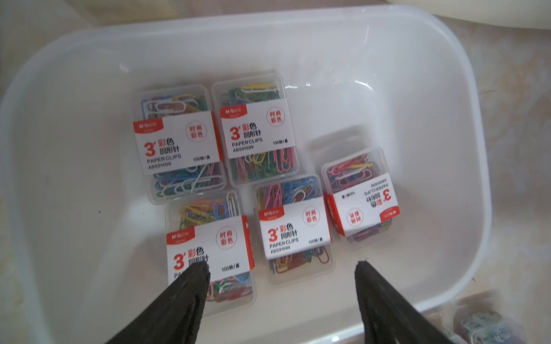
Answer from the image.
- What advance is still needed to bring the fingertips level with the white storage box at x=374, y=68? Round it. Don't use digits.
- Four inches
